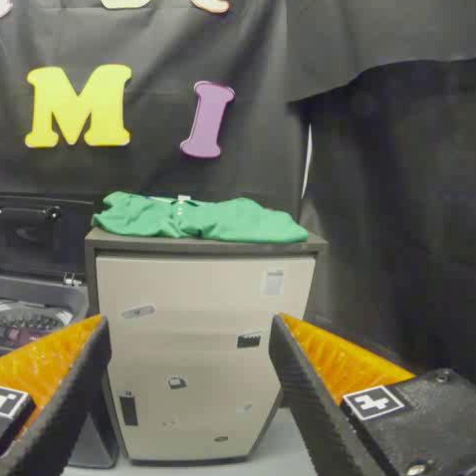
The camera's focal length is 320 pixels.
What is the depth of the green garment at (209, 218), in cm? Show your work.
Physical size ≈ 33.6 cm
Opposite edges: (99, 213), (295, 222)
Apparent size = √((295 − 99)² + (222 − 213)²) = 196 px
Distance = focal length × physical size ÷ apparent size = 320 × 33.6 ÷ 196 = 54.9 cm
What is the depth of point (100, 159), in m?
1.028
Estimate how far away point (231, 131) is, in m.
1.081
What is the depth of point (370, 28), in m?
0.572
